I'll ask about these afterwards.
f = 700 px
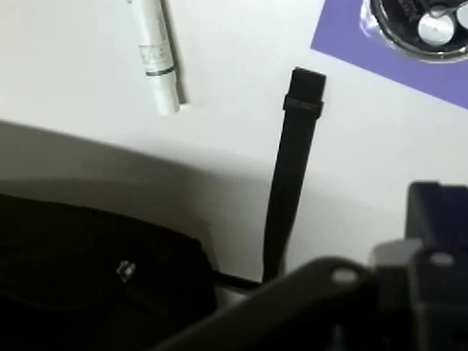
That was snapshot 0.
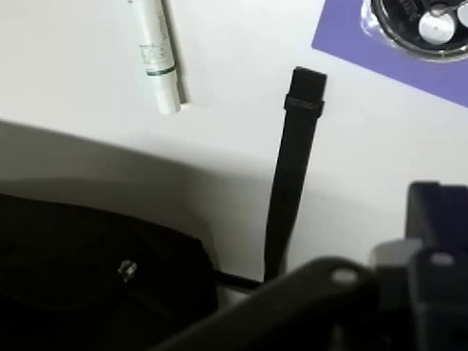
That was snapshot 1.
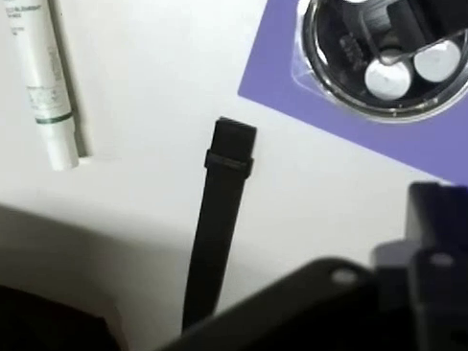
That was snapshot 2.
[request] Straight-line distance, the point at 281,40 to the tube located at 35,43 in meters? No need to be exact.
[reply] 0.15 meters.
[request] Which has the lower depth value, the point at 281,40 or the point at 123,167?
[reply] The point at 281,40.
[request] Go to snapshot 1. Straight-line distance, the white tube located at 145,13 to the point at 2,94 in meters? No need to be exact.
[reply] 0.18 meters.
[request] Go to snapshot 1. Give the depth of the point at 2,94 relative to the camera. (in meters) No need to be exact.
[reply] 0.65 meters.
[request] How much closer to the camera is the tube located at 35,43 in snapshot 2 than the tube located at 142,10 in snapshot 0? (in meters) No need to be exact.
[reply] 0.09 meters.
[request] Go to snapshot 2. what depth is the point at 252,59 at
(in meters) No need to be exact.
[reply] 0.43 meters.
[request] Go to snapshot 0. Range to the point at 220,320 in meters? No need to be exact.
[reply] 0.11 meters.
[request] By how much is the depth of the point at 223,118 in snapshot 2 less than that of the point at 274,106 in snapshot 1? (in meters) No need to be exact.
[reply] 0.11 meters.
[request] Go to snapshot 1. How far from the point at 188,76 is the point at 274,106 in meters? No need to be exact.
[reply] 0.07 meters.
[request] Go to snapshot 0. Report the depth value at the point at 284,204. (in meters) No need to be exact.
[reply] 0.61 meters.
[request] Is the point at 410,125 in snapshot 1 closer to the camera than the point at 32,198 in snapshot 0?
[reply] Yes.
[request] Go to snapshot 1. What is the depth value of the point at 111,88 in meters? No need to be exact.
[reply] 0.61 meters.
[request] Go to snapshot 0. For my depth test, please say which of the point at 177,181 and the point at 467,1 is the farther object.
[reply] The point at 177,181.
